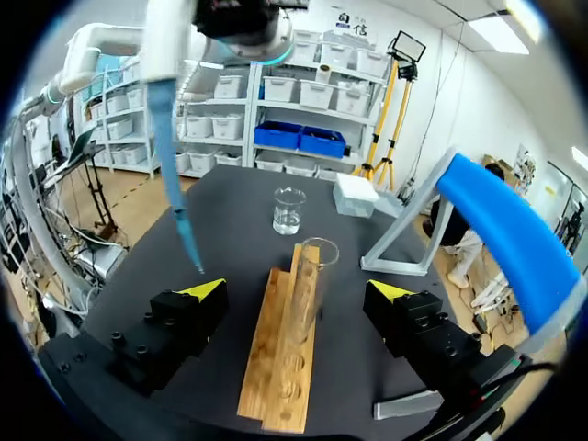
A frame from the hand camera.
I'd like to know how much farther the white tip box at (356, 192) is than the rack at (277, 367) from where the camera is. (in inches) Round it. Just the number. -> 14
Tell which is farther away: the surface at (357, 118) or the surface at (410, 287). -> surface at (357, 118)
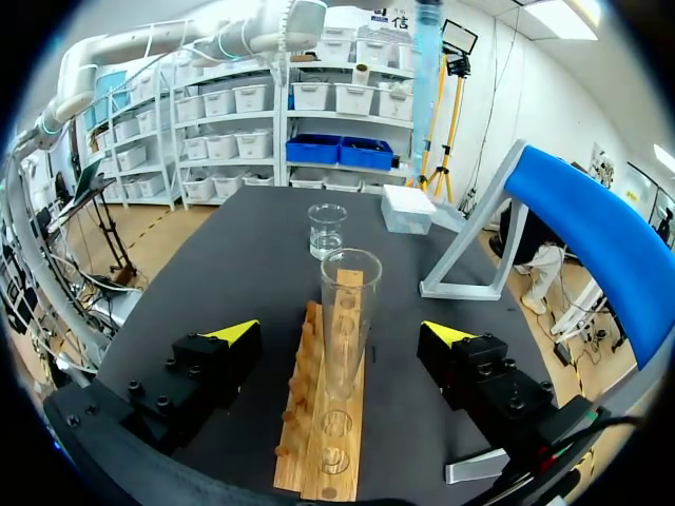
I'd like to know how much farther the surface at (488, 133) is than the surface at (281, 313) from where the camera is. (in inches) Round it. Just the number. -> 60
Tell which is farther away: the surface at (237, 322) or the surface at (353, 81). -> surface at (353, 81)
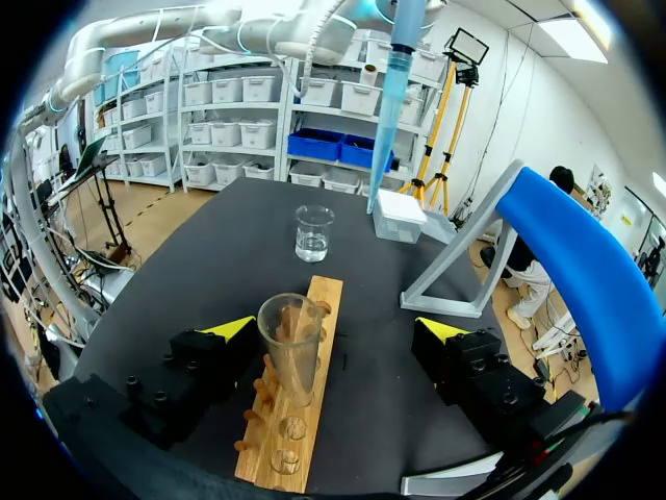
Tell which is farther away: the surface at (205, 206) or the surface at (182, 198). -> surface at (182, 198)
